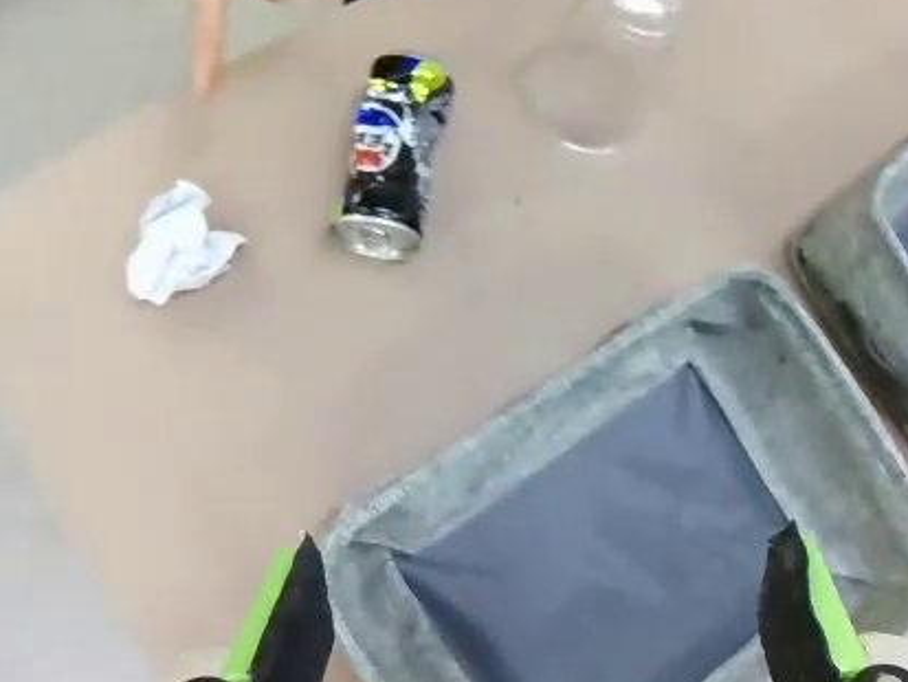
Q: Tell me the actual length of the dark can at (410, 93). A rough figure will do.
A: 12 cm.
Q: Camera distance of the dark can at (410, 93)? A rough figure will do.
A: 43 cm.
